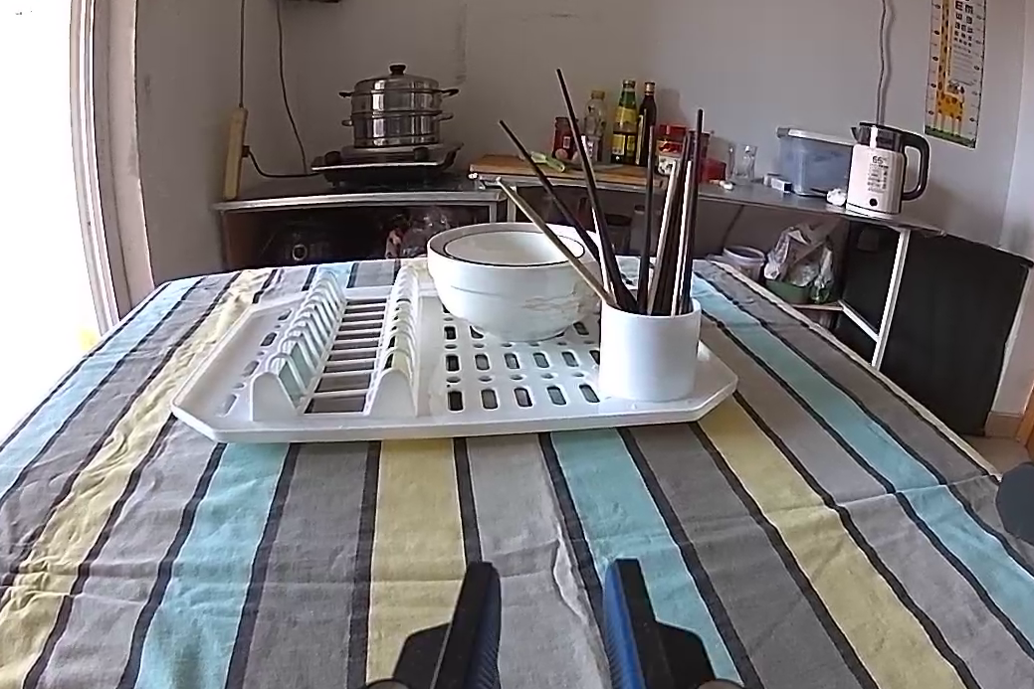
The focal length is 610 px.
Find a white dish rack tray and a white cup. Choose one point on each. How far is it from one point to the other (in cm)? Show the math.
White dish rack tray: pixel (327, 363), depth ≈ 45.1 cm
White cup: pixel (648, 354), depth ≈ 39.0 cm
Difference in the image plane ≈ 23.4 cm
Depth difference = 45.1 − 39.0 = 6.1 cm
Distance = √(difference in the image plane² + depth difference²) = √(23.4² + 6.1²) = 24.2 cm
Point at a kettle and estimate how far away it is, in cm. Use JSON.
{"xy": [881, 148], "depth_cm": 123.4}
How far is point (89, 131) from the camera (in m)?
0.894
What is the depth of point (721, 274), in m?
0.735
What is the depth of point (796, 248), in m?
1.628
